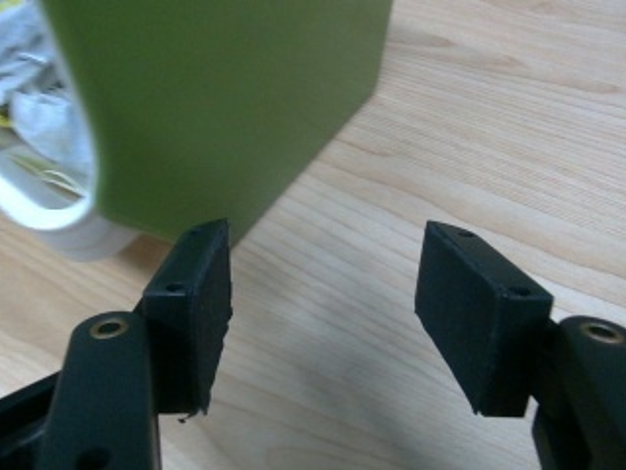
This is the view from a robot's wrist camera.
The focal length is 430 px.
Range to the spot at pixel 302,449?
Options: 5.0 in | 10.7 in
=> 5.0 in
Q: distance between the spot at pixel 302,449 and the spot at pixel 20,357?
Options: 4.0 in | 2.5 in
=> 4.0 in
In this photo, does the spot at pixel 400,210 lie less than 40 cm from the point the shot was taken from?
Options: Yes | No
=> Yes
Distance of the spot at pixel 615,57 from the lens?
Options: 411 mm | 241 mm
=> 241 mm
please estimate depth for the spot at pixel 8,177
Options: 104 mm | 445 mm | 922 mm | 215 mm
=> 104 mm
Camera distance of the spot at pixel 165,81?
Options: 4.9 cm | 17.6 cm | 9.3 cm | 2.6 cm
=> 9.3 cm
